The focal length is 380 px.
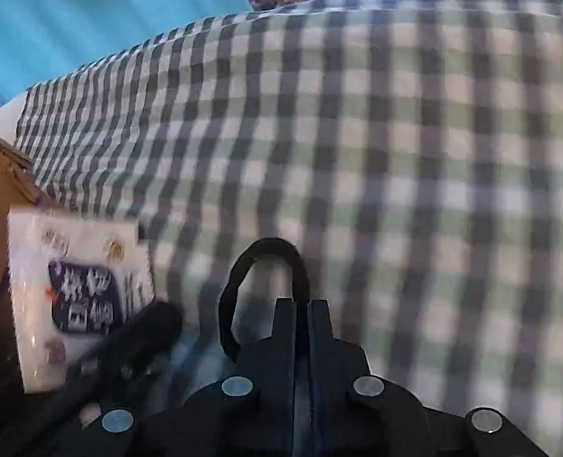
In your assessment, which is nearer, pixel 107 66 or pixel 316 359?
pixel 316 359

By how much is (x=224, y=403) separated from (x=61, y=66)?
0.84m

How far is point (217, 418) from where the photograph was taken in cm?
6.8

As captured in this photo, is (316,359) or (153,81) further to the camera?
(153,81)

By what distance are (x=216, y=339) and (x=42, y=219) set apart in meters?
0.07

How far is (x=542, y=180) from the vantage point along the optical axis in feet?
0.31

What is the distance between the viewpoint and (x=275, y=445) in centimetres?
6.6

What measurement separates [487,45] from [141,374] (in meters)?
0.17

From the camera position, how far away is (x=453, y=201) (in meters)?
0.11

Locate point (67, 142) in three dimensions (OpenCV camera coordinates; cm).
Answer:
(-15.5, -6.0, 24.1)

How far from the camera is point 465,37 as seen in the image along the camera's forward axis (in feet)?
0.38

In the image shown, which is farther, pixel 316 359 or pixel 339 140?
pixel 339 140

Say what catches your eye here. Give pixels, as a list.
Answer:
- black hair tie [256,252]

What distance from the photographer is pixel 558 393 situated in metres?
0.07

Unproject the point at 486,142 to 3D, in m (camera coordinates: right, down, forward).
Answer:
(0.064, -0.027, 0.107)

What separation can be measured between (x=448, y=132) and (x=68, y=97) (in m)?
0.28

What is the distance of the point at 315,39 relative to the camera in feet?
0.48

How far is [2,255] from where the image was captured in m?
0.15
